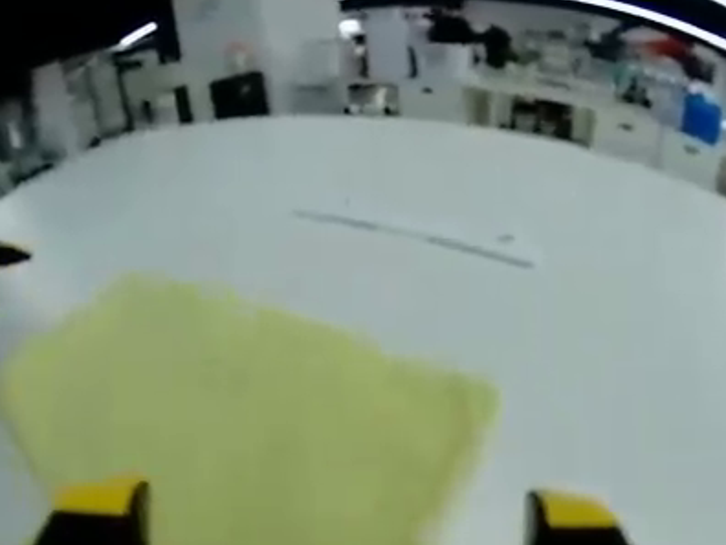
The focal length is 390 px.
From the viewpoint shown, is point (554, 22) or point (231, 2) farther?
point (554, 22)

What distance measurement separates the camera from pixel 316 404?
0.226 meters

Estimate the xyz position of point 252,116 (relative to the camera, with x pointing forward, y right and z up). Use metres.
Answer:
(2.505, -0.757, 1.124)

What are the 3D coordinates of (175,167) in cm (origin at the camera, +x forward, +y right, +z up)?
(78.8, -42.2, 25.0)

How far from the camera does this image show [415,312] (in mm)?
305

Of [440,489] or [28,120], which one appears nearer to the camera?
[440,489]

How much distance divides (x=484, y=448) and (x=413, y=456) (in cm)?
4.4

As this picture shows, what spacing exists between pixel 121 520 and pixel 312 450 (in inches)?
5.56

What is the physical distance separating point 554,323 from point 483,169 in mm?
395

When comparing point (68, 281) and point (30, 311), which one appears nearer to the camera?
point (30, 311)

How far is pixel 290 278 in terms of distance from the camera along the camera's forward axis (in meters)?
0.356

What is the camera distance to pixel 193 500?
0.170m

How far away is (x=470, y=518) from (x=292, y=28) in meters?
3.141

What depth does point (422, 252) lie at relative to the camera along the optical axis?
1.266ft

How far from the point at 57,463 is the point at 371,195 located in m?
0.469

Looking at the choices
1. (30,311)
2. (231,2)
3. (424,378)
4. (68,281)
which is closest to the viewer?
(424,378)

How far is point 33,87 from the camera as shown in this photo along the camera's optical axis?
3581 millimetres

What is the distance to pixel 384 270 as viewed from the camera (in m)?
0.360

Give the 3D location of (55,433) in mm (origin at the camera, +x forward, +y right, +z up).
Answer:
(198, -224, -113)

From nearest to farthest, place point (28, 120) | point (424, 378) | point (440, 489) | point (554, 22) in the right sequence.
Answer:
point (440, 489)
point (424, 378)
point (28, 120)
point (554, 22)

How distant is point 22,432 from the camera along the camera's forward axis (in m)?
0.195

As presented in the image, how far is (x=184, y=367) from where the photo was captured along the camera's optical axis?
0.256 meters

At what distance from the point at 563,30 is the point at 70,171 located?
626.9 centimetres
